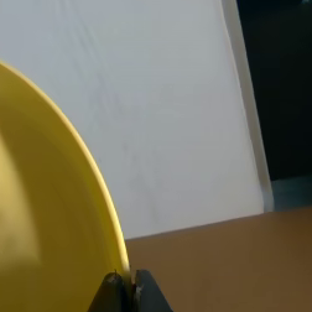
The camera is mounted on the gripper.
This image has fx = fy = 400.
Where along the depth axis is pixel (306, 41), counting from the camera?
approximately 0.930m
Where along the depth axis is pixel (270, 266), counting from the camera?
approximately 0.819m
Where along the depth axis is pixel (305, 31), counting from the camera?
approximately 0.913m
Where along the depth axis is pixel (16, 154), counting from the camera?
approximately 0.137m
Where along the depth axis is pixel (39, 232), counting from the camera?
approximately 0.134m
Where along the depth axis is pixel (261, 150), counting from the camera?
approximately 0.800m
